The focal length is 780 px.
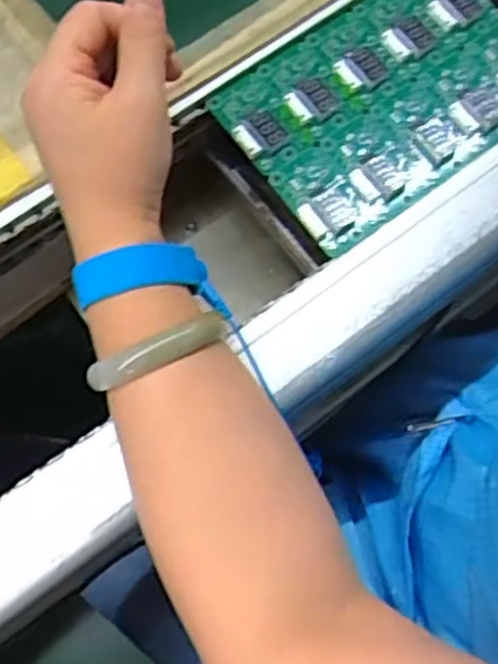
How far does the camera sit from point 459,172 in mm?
445

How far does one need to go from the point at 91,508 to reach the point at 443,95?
0.31 m

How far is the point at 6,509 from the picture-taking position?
396 mm

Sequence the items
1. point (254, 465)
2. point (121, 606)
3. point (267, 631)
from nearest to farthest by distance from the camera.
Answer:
point (267, 631) < point (254, 465) < point (121, 606)

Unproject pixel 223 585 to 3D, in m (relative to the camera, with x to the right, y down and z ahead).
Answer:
(-0.011, 0.104, 0.325)

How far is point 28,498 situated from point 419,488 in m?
0.26

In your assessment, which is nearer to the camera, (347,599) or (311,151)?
(347,599)

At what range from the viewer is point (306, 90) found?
46.0 cm

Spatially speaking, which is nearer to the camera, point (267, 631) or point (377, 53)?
point (267, 631)

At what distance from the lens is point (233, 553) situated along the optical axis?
1.079 ft

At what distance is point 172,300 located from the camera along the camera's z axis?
1.293 ft

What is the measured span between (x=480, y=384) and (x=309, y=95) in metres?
0.23

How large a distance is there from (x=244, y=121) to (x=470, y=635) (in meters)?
0.32

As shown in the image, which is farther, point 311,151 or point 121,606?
point 121,606

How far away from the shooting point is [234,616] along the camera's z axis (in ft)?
1.05

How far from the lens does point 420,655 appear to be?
30.5 centimetres

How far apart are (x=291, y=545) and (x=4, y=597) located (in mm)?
146

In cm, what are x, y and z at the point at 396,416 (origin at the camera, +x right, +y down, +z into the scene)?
(11.3, 6.4, 59.8)

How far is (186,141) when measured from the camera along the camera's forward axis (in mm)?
492

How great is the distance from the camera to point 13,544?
38.9 centimetres

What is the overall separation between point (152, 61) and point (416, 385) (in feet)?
1.10

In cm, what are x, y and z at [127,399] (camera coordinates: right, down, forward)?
(-5.4, 3.0, 35.0)

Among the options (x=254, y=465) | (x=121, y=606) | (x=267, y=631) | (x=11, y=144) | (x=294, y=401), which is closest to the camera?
(x=267, y=631)
